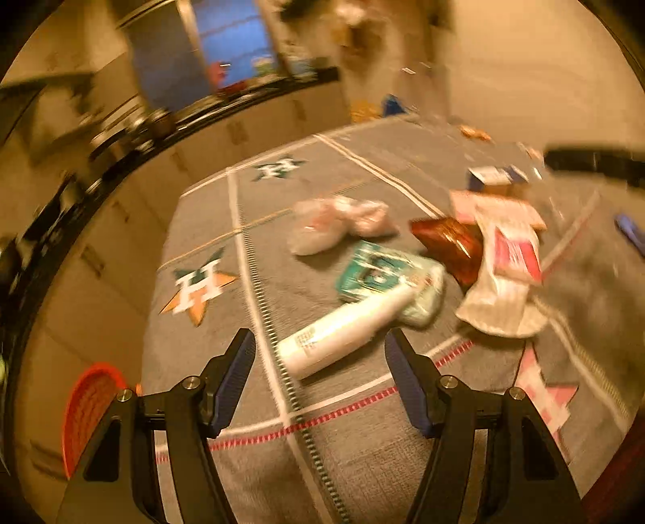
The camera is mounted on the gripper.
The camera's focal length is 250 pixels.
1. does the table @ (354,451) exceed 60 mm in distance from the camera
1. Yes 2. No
1
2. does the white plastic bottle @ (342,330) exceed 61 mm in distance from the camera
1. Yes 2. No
1
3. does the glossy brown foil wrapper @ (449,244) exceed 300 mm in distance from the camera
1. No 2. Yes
1
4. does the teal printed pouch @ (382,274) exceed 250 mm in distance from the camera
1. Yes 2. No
2
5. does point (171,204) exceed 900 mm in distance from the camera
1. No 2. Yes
2
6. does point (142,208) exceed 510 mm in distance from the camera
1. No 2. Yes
2
